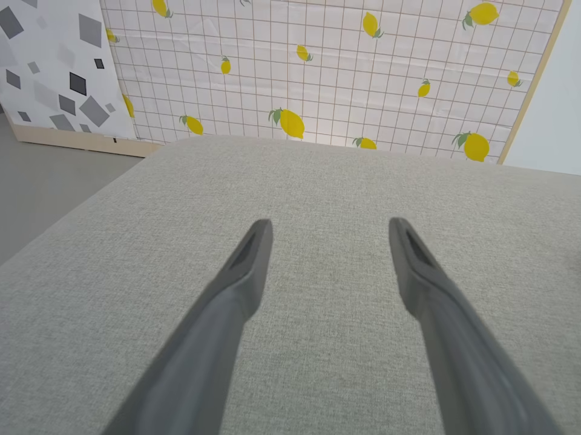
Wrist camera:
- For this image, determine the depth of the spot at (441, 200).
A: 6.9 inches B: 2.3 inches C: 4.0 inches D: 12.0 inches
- D
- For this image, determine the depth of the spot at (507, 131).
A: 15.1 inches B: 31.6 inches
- B
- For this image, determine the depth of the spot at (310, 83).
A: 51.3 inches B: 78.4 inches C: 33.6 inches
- C
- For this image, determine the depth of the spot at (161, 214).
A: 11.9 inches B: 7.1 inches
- A
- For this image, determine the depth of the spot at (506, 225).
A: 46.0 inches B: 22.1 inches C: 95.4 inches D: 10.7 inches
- D
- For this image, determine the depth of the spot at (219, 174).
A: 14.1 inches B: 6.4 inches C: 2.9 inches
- A
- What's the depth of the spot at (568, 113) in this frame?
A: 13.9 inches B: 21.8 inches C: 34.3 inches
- C
